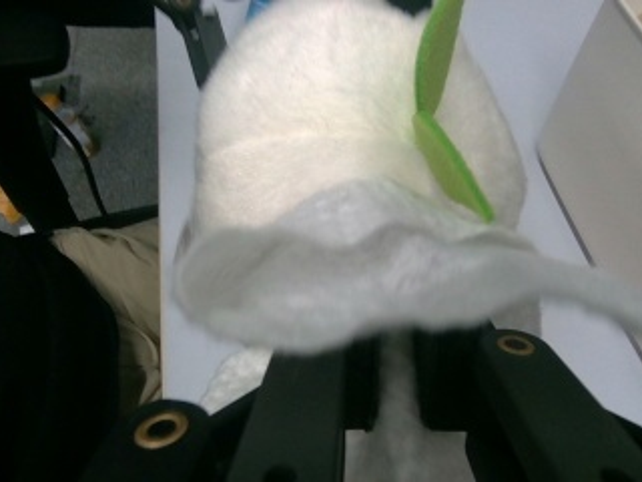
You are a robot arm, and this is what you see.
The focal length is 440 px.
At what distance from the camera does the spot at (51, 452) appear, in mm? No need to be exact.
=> 335
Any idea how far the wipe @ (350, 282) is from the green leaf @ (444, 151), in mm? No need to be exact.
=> 42
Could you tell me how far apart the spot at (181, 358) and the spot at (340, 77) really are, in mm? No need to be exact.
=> 237
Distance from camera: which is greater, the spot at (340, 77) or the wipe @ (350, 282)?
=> spot at (340, 77)
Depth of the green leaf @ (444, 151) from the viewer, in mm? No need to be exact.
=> 102
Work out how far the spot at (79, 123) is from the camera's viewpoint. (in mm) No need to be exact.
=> 1234
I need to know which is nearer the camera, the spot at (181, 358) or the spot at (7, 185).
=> spot at (181, 358)
